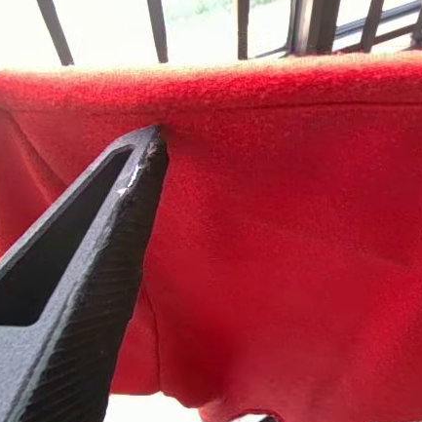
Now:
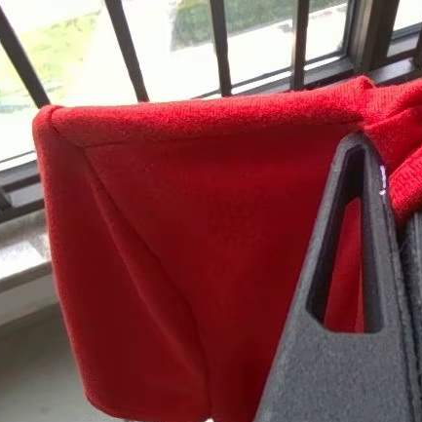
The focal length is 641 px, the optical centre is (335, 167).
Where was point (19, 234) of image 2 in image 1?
out of view
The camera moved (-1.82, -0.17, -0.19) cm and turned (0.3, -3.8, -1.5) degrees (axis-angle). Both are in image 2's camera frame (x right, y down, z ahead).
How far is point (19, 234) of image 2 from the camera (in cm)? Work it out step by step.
In image 1: out of view, so can't triangulate
Depth by eye ≈ 107.3 cm
